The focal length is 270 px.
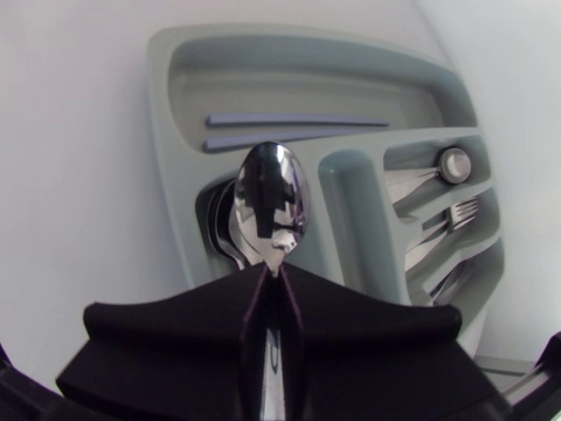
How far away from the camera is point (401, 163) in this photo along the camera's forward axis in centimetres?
23.3

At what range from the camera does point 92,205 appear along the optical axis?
0.390ft

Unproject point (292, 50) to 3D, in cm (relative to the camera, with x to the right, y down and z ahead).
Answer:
(0.9, -11.0, 16.1)

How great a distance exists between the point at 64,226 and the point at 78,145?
0.046 meters

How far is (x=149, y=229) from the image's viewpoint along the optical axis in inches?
5.25

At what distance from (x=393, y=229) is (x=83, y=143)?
19.4cm

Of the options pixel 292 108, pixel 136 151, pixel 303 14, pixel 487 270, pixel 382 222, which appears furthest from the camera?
pixel 487 270

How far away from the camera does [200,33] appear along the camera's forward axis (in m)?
0.121

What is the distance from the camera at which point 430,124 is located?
0.930 ft

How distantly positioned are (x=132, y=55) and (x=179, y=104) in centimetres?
5.2

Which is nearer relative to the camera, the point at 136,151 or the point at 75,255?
the point at 75,255

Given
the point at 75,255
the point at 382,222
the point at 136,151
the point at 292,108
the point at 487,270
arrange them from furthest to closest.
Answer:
the point at 487,270, the point at 292,108, the point at 382,222, the point at 136,151, the point at 75,255

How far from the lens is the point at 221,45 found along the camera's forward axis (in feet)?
0.436

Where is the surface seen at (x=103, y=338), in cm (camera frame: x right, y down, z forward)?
(-3.4, 2.6, 3.9)

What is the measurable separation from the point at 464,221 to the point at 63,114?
394 mm

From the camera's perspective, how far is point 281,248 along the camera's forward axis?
0.093 meters

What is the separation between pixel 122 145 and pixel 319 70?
0.527 feet

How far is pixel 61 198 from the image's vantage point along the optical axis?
0.360 feet

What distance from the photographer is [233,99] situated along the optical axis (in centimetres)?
16.4

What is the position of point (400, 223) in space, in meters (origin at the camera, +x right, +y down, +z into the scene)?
(0.078, 0.009, 0.161)

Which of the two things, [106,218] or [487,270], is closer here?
[106,218]

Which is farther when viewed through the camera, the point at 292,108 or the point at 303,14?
the point at 303,14

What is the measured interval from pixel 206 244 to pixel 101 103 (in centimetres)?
10.9
